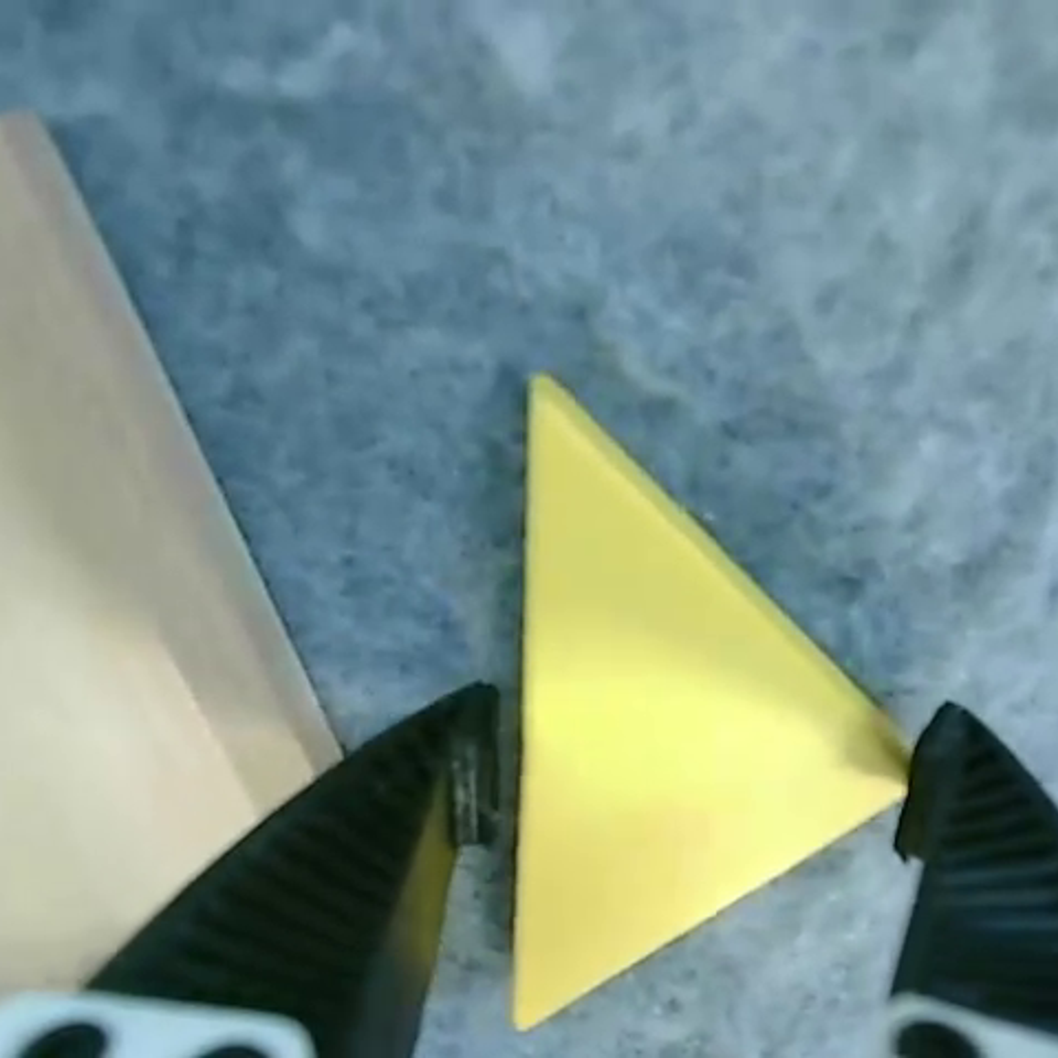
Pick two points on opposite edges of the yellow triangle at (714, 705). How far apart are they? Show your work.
Physical size ≈ 4.1 cm
Opposite edges: (524, 701), (878, 710)
Size in pixels = √((878 − 524)² + (710 − 701)²) = 354 px
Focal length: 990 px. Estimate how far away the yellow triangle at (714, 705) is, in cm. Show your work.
Distance = focal length × physical size / size in pixels = 990 × 4.1 / 354 = 11.5 cm
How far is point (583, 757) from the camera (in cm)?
11.6
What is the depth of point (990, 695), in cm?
12.4
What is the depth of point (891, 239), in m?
0.097
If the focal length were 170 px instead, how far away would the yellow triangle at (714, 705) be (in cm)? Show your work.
Distance = focal length × physical size / size in pixels = 170 × 4.1 / 354 = 2.0 cm
